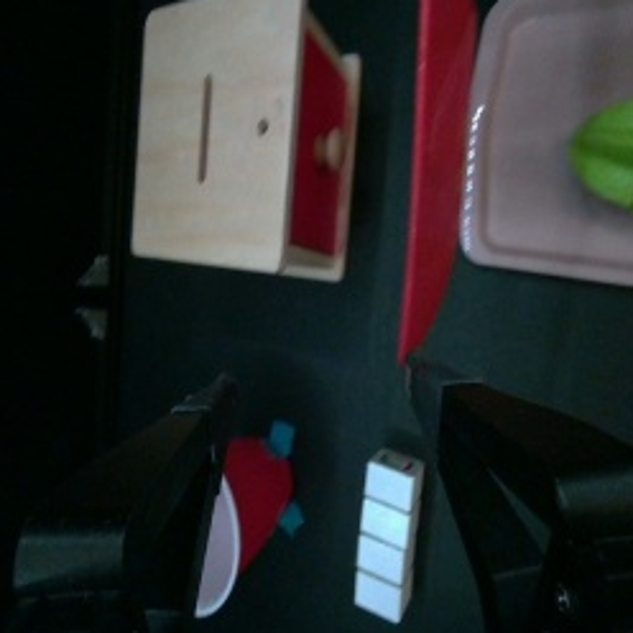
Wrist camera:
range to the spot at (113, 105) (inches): 19
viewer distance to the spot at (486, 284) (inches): 13
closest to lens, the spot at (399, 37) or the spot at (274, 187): spot at (274, 187)
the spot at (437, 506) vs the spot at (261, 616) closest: spot at (437, 506)
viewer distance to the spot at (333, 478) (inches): 15
